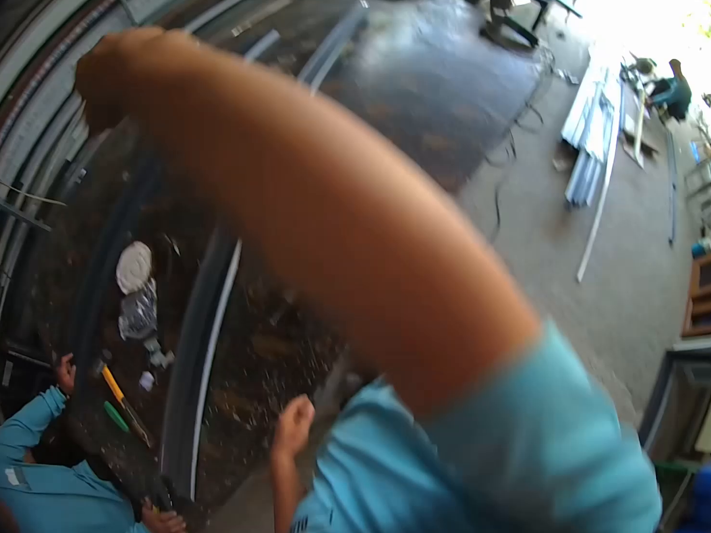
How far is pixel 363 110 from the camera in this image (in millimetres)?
782

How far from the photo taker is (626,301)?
132.8cm

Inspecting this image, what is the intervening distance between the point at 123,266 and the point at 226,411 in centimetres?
48.1

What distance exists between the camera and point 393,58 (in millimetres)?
861

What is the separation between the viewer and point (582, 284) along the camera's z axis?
1.332m

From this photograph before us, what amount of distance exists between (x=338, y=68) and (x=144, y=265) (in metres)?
0.859

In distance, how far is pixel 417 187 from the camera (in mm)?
107

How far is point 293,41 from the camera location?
0.890 m

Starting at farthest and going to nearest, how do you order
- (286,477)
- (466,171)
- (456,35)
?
(456,35) > (466,171) > (286,477)

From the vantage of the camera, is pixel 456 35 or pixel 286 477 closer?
pixel 286 477

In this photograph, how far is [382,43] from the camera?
0.898 metres

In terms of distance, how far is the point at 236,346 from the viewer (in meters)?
0.598

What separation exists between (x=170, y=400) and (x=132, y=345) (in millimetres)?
193

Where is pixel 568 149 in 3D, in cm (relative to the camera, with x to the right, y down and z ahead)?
(142.2, -80.3, 152.4)

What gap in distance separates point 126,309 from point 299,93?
77.8 cm

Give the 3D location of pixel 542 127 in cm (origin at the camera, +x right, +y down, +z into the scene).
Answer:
(127.8, -97.8, 160.5)

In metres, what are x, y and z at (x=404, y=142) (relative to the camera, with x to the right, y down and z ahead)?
(0.125, -0.328, 0.731)

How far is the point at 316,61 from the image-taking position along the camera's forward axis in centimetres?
76.1

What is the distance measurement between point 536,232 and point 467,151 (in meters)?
1.008

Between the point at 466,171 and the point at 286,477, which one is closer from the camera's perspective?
the point at 286,477

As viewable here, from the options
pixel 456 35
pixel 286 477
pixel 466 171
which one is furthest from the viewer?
pixel 456 35

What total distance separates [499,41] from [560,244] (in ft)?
3.732
